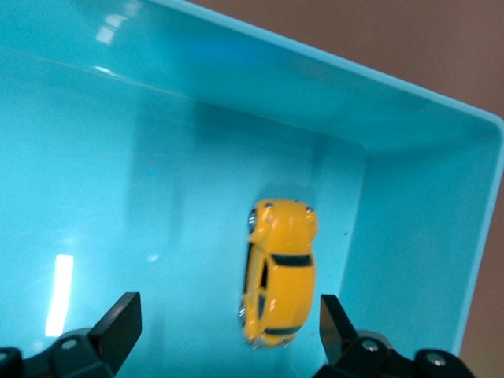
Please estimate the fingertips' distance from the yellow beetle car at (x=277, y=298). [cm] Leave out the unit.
4.1

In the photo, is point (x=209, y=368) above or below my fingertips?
below

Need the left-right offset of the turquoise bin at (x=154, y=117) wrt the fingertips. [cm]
5.4 to the left

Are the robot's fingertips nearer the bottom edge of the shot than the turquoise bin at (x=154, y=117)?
yes

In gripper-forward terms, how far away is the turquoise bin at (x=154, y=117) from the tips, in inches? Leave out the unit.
1.9

